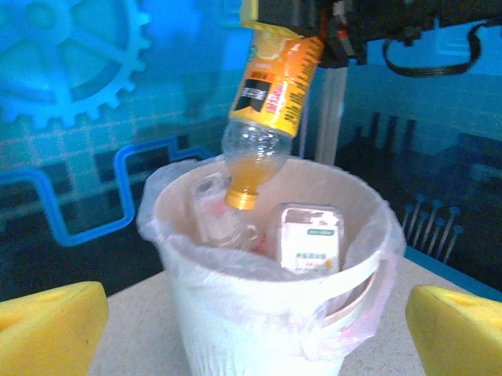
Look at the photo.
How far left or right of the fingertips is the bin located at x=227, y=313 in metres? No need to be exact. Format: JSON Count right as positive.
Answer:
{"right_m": -0.02}
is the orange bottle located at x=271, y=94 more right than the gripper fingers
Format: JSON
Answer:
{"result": true}
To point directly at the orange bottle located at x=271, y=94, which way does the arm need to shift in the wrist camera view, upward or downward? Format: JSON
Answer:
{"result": "up"}
